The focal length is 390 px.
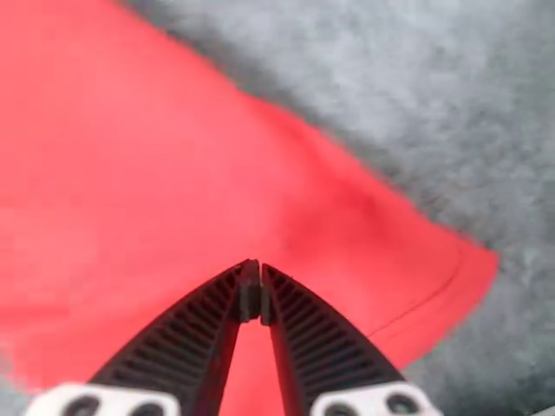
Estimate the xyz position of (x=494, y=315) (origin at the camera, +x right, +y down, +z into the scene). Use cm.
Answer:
(8.7, 4.5, 16.5)

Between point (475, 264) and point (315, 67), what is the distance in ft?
0.318

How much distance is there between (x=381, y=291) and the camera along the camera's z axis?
6.13 inches

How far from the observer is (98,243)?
15.1 cm

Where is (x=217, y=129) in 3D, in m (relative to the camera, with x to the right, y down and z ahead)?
(-0.023, -0.027, 0.132)

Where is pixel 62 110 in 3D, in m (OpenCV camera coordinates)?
(-0.074, -0.032, 0.129)

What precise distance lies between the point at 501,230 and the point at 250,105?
0.341ft

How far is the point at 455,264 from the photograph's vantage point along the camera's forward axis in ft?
0.499

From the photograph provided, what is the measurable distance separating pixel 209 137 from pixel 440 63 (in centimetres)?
7.8

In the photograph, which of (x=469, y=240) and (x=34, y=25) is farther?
(x=469, y=240)

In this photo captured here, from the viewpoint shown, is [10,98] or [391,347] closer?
[10,98]

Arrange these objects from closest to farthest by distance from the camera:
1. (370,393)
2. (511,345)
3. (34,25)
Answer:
(370,393), (34,25), (511,345)

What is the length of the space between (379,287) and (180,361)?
92 mm

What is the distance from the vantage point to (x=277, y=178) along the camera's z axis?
5.50 inches

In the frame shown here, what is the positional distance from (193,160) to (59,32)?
0.055 m

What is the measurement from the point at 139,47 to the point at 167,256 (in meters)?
0.076

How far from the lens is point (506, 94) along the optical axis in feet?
0.416

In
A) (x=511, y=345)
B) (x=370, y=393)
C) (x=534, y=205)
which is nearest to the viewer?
(x=370, y=393)

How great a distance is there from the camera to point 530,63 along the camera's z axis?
12.3cm

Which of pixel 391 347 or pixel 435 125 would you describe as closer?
pixel 435 125

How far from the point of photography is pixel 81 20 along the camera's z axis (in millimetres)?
118

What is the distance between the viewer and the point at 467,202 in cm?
14.3

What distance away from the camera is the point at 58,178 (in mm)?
139
